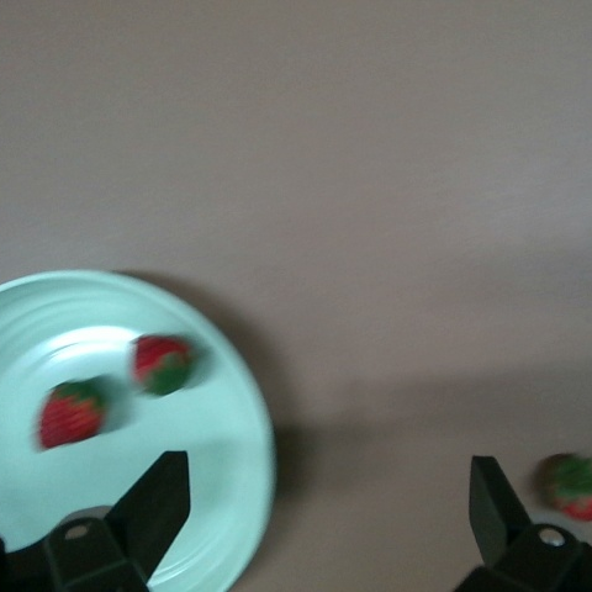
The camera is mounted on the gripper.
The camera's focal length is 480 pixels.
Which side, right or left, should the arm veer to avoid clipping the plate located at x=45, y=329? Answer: right
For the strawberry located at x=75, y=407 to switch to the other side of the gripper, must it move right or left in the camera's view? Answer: right
